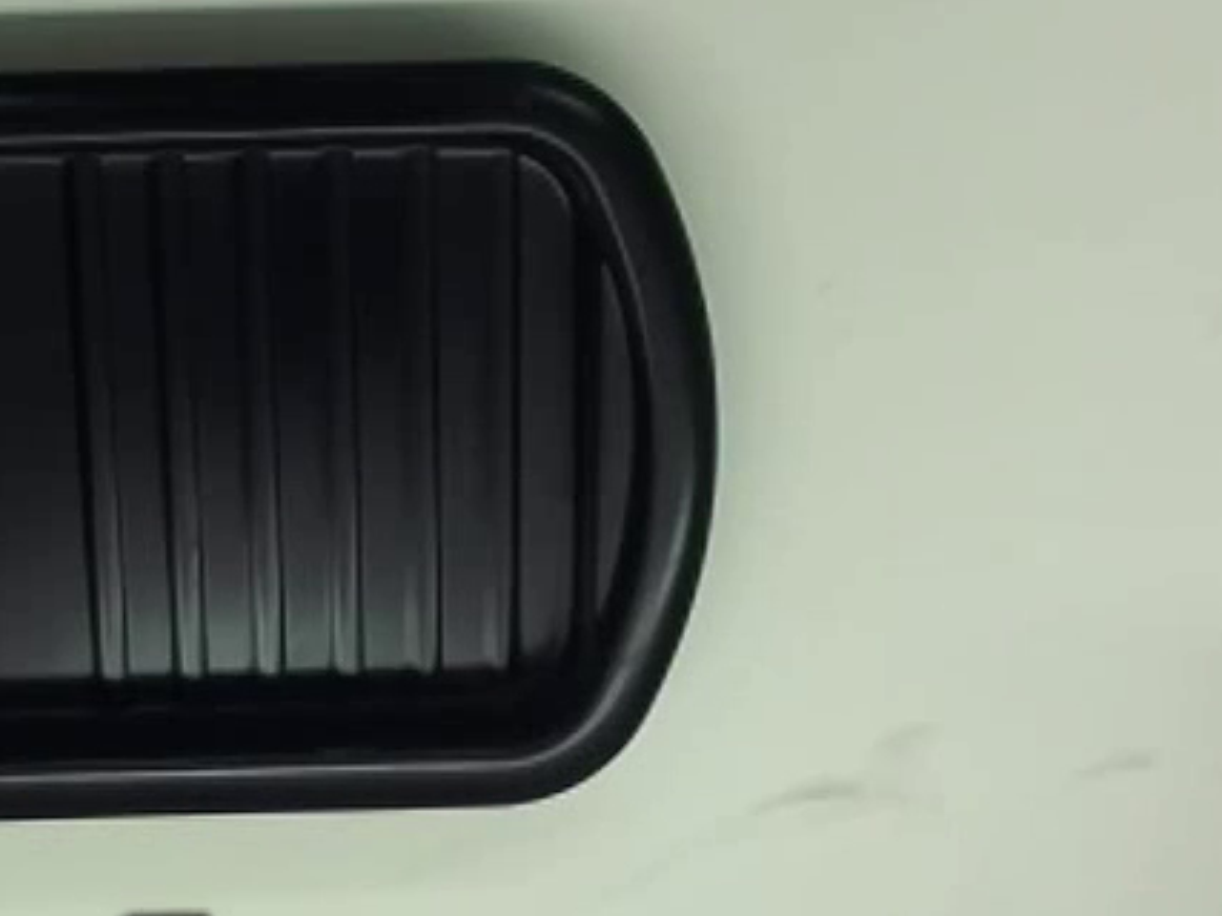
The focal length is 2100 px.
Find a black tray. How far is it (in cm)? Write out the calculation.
Location: (87, 433)
Edge pixels: (72, 77), (88, 810)
Size in pixels = √((88 - 72)² + (810 - 77)²) = 733 px
Real size ≈ 15.0 cm
Distance from the camera = focal length × real size / size in pixels = 2100 × 15.0 / 733 = 43.0 cm
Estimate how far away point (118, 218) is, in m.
0.427
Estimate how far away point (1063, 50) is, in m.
0.428
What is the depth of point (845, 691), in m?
0.470
